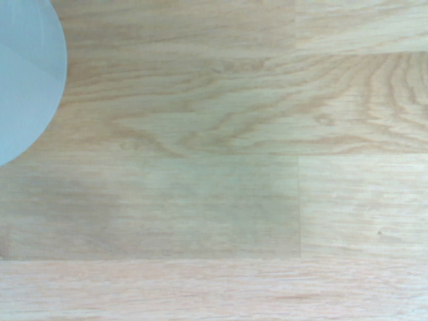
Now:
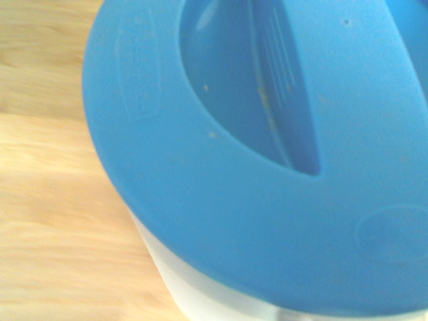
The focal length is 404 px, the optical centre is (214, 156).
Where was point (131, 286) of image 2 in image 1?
out of view
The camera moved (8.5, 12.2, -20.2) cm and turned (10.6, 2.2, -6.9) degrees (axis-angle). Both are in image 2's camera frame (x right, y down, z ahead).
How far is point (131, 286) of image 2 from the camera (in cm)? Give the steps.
In image 1: out of view, so can't triangulate
Depth by eye ≈ 32.5 cm
